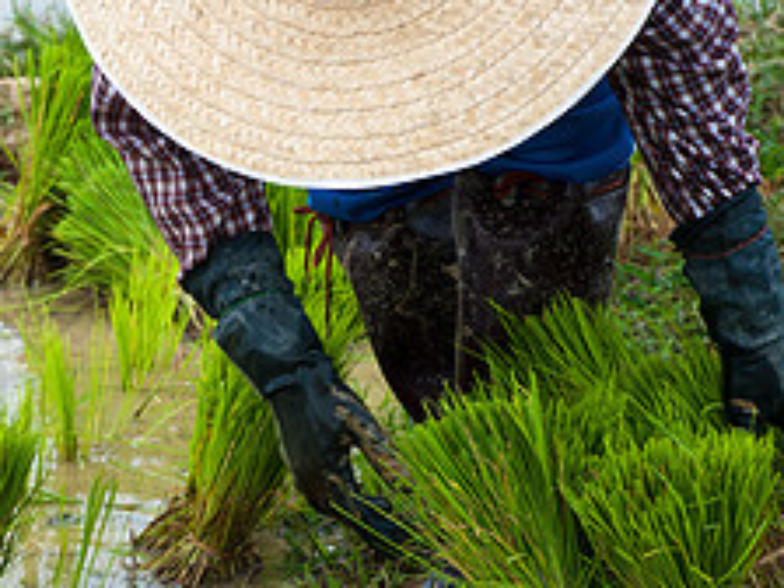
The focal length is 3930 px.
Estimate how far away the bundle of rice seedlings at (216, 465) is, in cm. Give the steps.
Endpoints: (236, 368), (164, 580)
Actual span ≈ 34.5 cm
Span in the image = √((236 − 164)² + (580 − 368)²) = 224 px
Distance from the camera = focal length × actual span / span in the image = 3930 × 34.5 / 224 = 605.3 cm
